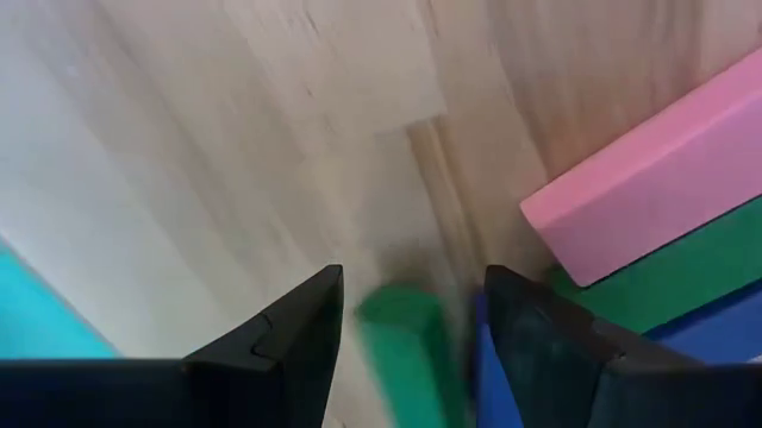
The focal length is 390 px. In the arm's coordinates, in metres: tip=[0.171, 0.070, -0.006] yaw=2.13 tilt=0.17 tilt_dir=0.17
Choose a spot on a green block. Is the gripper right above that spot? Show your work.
Green block: pixel (403, 331)
Going straight down, the gripper lands at: (418, 265)
Gap right in the image: about -0.004 m
Gap up in the image: about -0.016 m
Image right, in the arm's axes = (cos(yaw), sin(yaw)) = (cos(2.13), sin(2.13)) = (-0.531, 0.848)
Image up, in the arm's axes = (-sin(yaw), cos(yaw)) = (-0.848, -0.531)
Move = gap right * image right + gap up * image up = -0.004 * (-0.531, 0.848) + (-0.016) * (-0.848, -0.531) = (0.016, 0.005) m
New position = tip + move = (0.171, 0.070) + (0.016, 0.005) = (0.187, 0.075) m
Length of the move = sqrt(0.016^2 + 0.005^2) = 0.017 m
Lined up (within 0.02 m)? 0.017 < 0.02, so yes
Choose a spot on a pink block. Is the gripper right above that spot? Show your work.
Pink block: pixel (675, 172)
Going straight down, the gripper lands at: (418, 265)
Gap right in the image: about 0.059 m
Gap up in the image: about 0.035 m
Image right, in the arm's axes = (cos(yaw), sin(yaw)) = (cos(2.13), sin(2.13)) = (-0.531, 0.848)
Image up, in the arm's axes = (-sin(yaw), cos(yaw)) = (-0.848, -0.531)
Move = gap right * image right + gap up * image up = 0.059 * (-0.531, 0.848) + 0.035 * (-0.848, -0.531) = (-0.061, 0.031) m
New position = tip + move = (0.171, 0.070) + (-0.061, 0.031) = (0.110, 0.101) m
Length of the move = sqrt((-0.061)^2 + 0.031^2) = 0.068 m
Lined up (within 0.02 m)? 0.068 >= 0.02, so no
